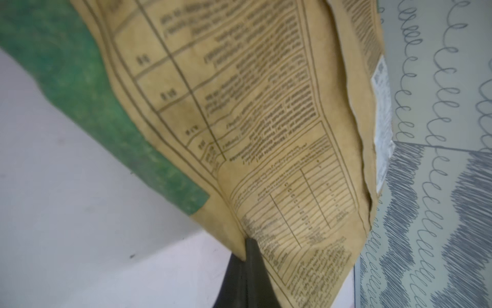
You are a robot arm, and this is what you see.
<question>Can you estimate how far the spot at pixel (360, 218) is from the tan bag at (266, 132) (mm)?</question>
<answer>97</answer>
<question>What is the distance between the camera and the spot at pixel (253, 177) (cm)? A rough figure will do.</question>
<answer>9</answer>
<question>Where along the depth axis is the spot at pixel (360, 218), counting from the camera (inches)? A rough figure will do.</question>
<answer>5</answer>
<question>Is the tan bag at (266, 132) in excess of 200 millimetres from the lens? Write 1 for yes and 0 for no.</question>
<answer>0</answer>
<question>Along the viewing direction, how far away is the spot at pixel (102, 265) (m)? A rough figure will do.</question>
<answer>0.09</answer>
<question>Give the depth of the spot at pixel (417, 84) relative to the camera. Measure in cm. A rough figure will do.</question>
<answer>16</answer>
